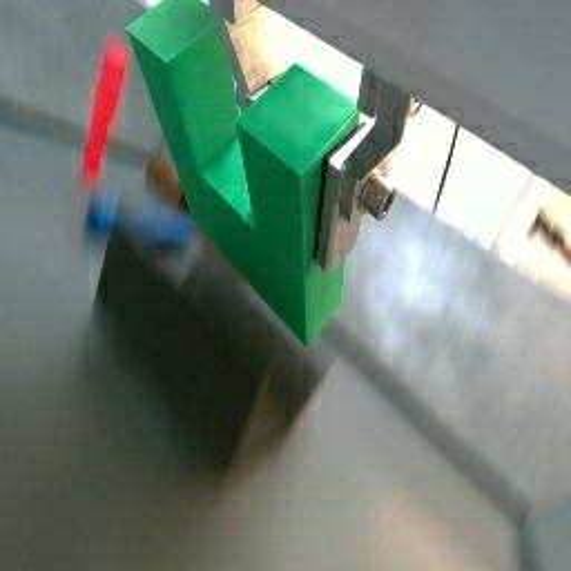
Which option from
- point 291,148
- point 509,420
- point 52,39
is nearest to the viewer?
point 291,148

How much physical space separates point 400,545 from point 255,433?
3.60 inches

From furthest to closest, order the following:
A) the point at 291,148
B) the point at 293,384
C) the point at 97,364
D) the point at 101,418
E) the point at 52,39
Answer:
the point at 52,39, the point at 293,384, the point at 97,364, the point at 101,418, the point at 291,148

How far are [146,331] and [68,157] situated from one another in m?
0.266

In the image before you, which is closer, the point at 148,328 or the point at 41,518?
the point at 41,518

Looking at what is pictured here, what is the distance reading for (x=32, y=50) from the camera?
388 millimetres

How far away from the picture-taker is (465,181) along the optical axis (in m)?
0.503

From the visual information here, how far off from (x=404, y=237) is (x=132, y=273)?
0.334m

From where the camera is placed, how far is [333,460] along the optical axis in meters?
0.216

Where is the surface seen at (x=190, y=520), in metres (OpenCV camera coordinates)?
(-0.035, 0.069, 0.138)

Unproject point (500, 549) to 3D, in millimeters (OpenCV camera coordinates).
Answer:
(153, 135, 238)

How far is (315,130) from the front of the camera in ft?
0.370

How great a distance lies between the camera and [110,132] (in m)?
0.464

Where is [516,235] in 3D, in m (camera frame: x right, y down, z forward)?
(0.308, -0.051, 0.449)

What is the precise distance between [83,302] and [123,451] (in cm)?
8.9

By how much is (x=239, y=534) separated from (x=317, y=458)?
0.076 metres

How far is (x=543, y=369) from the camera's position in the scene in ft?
1.117

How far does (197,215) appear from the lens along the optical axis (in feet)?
0.671

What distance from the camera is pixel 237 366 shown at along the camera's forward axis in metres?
0.154

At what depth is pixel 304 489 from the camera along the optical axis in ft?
0.604

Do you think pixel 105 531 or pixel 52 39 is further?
pixel 52 39

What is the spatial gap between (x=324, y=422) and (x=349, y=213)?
157 millimetres

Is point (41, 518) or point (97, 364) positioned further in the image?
point (97, 364)
